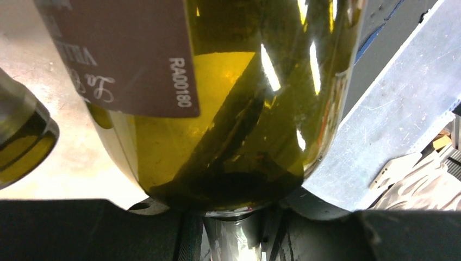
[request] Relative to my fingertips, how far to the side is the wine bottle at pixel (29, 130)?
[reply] 5.0 cm to the left, roughly.
